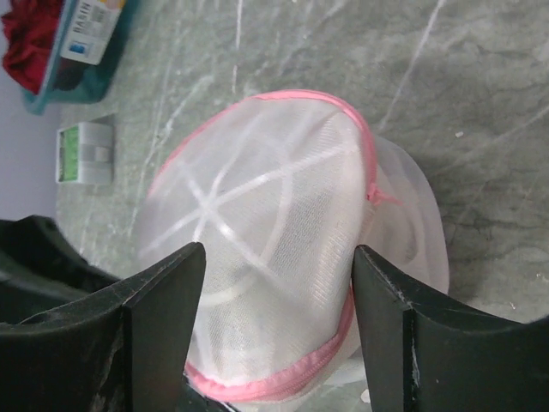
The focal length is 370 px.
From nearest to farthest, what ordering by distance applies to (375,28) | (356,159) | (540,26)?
(356,159) < (540,26) < (375,28)

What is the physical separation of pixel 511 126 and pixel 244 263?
6.18 inches

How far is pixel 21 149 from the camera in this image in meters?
0.68

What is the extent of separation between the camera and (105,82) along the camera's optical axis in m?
0.55

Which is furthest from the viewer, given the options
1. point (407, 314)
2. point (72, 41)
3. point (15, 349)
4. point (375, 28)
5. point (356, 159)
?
point (72, 41)

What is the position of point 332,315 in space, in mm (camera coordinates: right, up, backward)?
(21, -40, -136)

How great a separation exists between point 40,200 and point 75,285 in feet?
1.92

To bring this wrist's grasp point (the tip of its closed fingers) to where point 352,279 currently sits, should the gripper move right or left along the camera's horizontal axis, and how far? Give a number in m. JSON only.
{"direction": "right", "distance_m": 0.028}

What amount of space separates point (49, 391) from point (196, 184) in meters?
0.14

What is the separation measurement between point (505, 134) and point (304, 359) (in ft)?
0.52

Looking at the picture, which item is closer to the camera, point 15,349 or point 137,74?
point 15,349

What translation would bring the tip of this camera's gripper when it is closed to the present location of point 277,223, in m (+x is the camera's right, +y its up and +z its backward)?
(0.000, 0.011, -0.006)

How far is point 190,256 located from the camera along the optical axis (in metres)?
0.13

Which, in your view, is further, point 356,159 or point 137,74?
point 137,74

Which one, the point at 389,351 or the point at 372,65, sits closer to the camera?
the point at 389,351

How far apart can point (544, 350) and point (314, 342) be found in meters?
0.10

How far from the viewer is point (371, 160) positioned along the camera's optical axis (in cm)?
15.0

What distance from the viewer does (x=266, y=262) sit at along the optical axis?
0.15 meters

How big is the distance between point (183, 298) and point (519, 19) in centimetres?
21.5

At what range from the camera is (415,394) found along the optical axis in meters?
0.07

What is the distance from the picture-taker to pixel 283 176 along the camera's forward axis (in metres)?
0.16

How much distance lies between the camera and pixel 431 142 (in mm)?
221

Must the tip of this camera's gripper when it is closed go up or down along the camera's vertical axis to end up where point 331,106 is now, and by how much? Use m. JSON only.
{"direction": "up", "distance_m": 0.064}

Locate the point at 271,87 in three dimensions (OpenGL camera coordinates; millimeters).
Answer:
(-2, 101, -317)

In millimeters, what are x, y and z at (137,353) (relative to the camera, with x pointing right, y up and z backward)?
(-31, -34, -87)

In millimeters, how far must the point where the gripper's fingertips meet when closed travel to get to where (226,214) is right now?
36

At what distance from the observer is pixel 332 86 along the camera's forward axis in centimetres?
27.3
